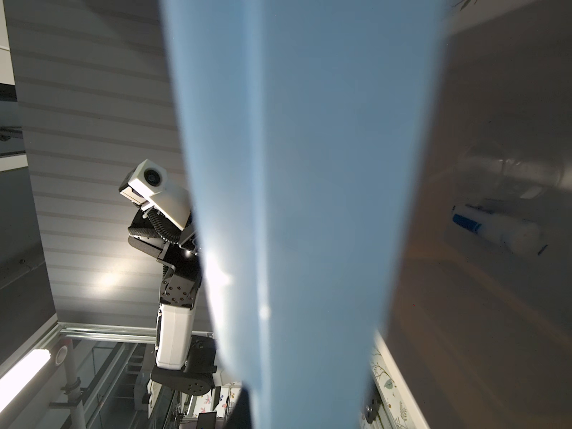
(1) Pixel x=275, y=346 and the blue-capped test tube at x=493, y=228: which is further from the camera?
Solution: blue-capped test tube at x=493, y=228
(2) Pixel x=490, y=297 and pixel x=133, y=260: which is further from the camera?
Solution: pixel x=133, y=260
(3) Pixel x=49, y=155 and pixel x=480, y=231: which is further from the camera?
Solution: pixel x=49, y=155
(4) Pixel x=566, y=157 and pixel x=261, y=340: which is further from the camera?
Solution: pixel x=566, y=157
